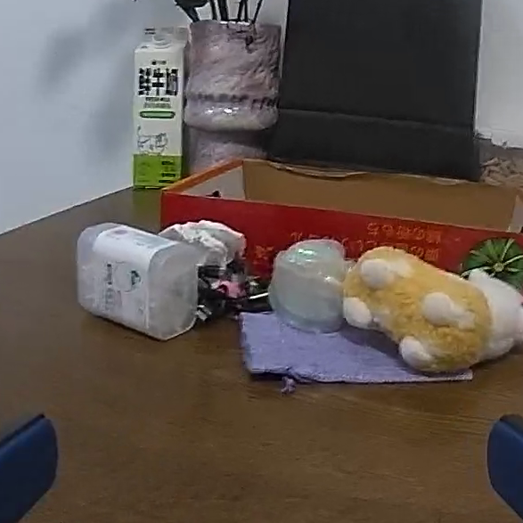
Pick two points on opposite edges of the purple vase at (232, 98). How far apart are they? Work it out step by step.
Physical size ~ 12.2 cm
Endpoints: (186, 95), (276, 101)
Size in the image = sqrt((276 - 186)**2 + (101 - 95)**2) = 90 px
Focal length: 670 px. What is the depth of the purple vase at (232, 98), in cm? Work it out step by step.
Depth = focal length * physical size / size in the image = 670 * 12.2 / 90 = 90.8 cm
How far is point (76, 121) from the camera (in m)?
1.07
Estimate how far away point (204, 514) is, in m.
0.27
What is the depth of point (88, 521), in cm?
26.3
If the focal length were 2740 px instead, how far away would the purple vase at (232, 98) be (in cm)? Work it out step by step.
Depth = focal length * physical size / size in the image = 2740 * 12.2 / 90 = 371.4 cm
